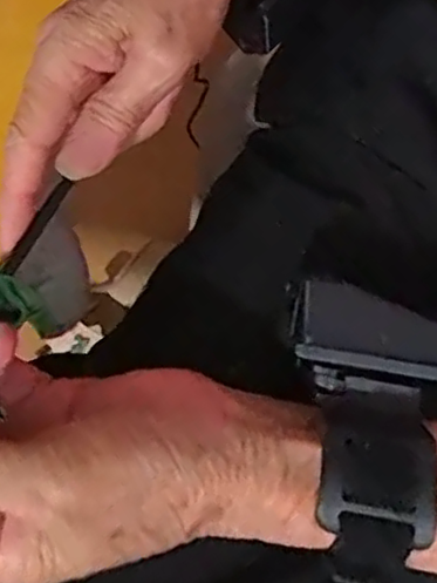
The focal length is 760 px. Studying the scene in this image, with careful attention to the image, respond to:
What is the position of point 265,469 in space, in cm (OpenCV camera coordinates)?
(1.3, 5.3, 25.2)

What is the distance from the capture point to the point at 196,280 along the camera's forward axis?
327mm

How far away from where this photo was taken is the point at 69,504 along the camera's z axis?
230 mm

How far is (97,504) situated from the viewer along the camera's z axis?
232 mm

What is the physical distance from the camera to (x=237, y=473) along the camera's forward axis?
246 millimetres

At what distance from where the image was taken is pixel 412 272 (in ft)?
1.018

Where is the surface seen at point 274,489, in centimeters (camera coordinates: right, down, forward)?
(1.6, 5.8, 25.1)

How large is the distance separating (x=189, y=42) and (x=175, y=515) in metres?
0.156

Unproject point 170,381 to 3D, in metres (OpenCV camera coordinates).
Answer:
(-0.017, 0.030, 0.273)

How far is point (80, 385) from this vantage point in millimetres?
281

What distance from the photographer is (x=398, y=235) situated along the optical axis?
31.1 centimetres

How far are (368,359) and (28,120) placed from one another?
0.143 metres

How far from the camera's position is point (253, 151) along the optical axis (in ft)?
1.205

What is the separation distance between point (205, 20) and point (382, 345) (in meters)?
0.130

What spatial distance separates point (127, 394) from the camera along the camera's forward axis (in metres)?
0.269

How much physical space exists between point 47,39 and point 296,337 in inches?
5.39
